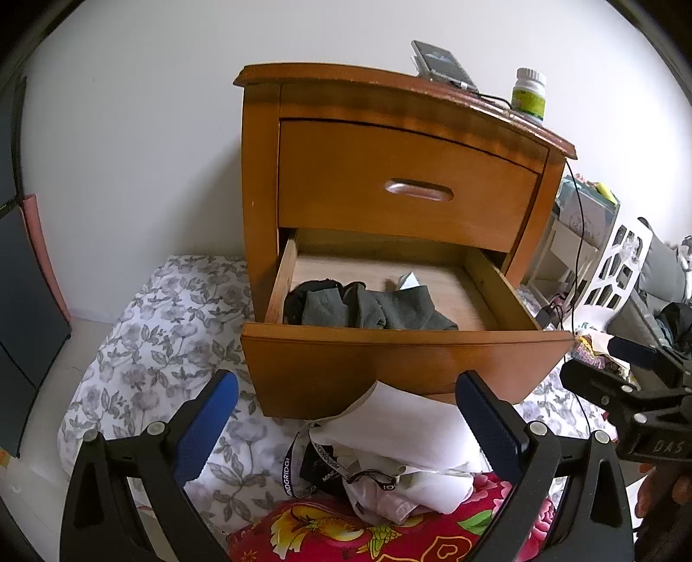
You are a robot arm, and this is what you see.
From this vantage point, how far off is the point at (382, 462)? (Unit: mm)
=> 238 mm
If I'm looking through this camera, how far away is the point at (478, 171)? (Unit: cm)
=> 30.3 cm
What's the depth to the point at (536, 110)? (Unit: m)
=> 0.243 m
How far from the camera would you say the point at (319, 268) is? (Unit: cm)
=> 45.8 cm
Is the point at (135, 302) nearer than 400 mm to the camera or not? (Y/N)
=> N
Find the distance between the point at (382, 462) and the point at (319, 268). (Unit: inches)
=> 12.8 in
